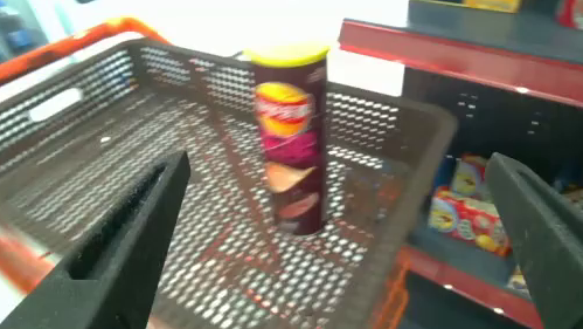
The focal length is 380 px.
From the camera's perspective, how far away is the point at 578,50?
1.446 feet

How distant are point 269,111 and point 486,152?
1.956 ft

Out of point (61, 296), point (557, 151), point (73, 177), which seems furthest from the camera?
point (557, 151)

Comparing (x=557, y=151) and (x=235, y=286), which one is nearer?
(x=235, y=286)

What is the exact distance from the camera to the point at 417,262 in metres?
0.734

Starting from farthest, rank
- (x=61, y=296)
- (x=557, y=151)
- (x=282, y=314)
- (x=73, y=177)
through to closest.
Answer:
(x=557, y=151), (x=73, y=177), (x=282, y=314), (x=61, y=296)

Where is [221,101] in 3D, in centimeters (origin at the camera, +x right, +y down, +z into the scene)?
(-10.4, -9.3, 58.9)

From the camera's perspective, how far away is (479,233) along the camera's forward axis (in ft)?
2.295

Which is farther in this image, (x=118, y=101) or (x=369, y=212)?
(x=118, y=101)

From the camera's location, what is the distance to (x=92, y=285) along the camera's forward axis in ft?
0.259

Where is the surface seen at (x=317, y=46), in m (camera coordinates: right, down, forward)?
(0.019, -0.086, 0.290)

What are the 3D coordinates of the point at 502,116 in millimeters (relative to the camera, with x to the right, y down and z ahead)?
(384, -87, 697)

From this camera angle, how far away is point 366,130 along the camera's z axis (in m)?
0.495

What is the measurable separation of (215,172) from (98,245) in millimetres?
418

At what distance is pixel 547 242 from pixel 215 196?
414 millimetres

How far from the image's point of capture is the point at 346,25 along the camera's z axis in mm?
542

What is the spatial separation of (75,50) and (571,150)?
82.3 cm

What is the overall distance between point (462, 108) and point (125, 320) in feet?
2.464

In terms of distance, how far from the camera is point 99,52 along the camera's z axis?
0.597m

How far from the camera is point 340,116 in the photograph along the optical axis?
50.4cm

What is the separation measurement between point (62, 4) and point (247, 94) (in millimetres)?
1290

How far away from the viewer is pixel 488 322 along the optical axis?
95.9 cm

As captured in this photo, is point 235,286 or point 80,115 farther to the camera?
point 80,115
